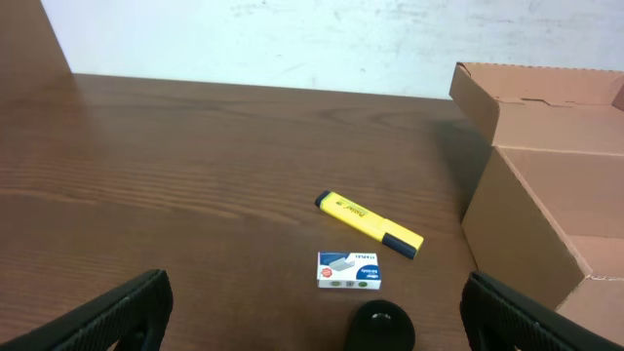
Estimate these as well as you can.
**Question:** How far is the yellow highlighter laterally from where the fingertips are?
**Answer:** Right 7.0 cm

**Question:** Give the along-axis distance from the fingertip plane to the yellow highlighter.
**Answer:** Approx. 18.0 cm

